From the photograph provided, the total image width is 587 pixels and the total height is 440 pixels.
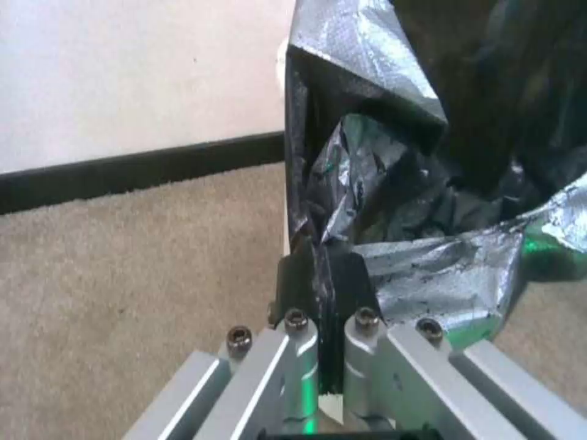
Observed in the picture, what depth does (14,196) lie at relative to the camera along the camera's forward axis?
1.491 ft

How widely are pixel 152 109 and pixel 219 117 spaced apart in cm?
10.9

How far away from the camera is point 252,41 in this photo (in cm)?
48.8

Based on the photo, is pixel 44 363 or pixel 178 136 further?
pixel 178 136

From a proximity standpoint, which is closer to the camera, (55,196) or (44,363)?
(44,363)

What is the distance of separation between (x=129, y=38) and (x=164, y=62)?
50mm

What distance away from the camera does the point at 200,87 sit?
49.0cm

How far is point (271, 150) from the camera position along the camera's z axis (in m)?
0.598

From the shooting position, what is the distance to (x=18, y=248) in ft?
1.379

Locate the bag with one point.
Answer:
(391, 184)

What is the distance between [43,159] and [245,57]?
334 millimetres

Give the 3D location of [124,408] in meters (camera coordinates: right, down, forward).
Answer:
(-0.185, 0.153, 0.324)

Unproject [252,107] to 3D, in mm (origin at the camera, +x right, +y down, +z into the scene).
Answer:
(-75, -157, 543)

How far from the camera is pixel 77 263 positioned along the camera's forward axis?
0.419 metres

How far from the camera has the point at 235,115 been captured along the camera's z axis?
53.9 centimetres

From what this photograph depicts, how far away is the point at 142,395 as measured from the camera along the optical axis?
335 millimetres

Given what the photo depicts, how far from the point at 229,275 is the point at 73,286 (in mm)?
206
